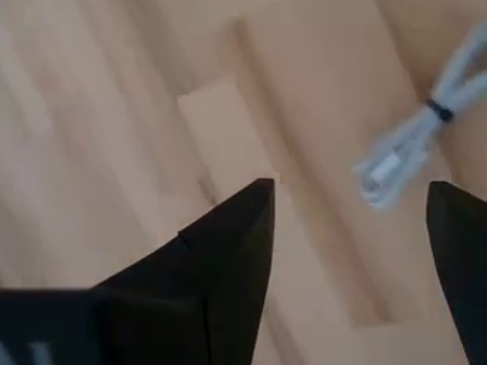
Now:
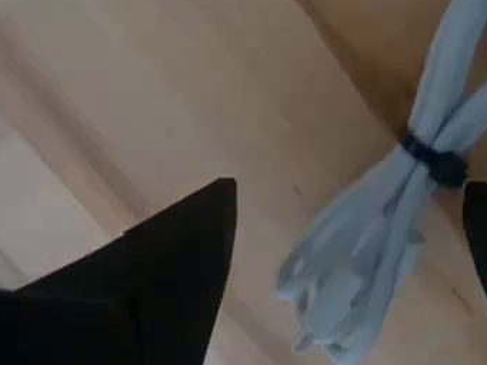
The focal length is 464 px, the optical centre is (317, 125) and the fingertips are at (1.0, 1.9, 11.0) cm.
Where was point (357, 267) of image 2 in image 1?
[397, 157]
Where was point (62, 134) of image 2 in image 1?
[254, 78]
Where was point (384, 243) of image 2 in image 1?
[411, 148]
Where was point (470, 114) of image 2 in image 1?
[461, 94]
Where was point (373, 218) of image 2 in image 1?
[406, 139]
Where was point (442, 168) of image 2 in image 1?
[444, 117]
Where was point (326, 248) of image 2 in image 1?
[382, 146]
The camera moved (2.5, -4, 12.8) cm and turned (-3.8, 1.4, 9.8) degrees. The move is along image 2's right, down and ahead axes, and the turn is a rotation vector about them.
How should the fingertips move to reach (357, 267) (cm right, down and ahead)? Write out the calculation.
Same point in image 1: (397, 157)
Lens distortion: small
With the camera's turn undone = (397, 157) rotated by (3.8, -1.4, -9.8) degrees = (387, 113)
Parallax in y = 113 − 267 = -154 px
Pixels from centre = 113 − 125 = -12 px
Depth = (focal length × move down − pixels from centre × move ahead) ÷ parallax = (464 × (-4) − (-12) × 12.8) ÷ (-154) = (-1856 − (-153.6)) ÷ (-154) = -1702.4 ÷ (-154) = 11.1 cm
Right of the camera = (x − centre x) × depth ÷ focal length = (357 − 317) × 11.1 ÷ 464 = 1.0 cm
Down from the camera = (y − centre y) × depth ÷ focal length = (267 − 125) × 11.1 ÷ 464 = 3.4 cm
From the fingertips = (right, down, depth) − fingertips = (1.0, 3.4, 11.1) − (1.0, 1.9, 11.0) = (0.0, 1.5, 0.1) cm
Between the fingers? maybe
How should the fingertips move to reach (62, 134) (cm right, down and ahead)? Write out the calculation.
Same point in image 1: (254, 78)
Lens distortion: small
With the camera's turn undone = (254, 78) rotated by (3.8, -1.4, -9.8) degrees = (232, 59)
Parallax in x = 232 − 62 = 170 px
Pixels from centre = 232 − 317 = -85 px
Depth = (focal length × move right − pixels from centre × move ahead) ÷ parallax = (464 × 2.5 − (-85) × 12.8) ÷ 170 = (1160 − (-1088)) ÷ 170 = 2248 ÷ 170 = 13.2 cm
Right of the camera = (x − centre x) × depth ÷ focal length = (62 − 317) × 13.2 ÷ 464 = -7.3 cm
Down from the camera = (y − centre y) × depth ÷ focal length = (134 − 125) × 13.2 ÷ 464 = 0.3 cm
From the fingertips = (right, down, depth) − fingertips = (-7.3, 0.3, 13.2) − (1.0, 1.9, 11.0) = (-8.3, -1.6, 2.2) cm
Between the fingers? no
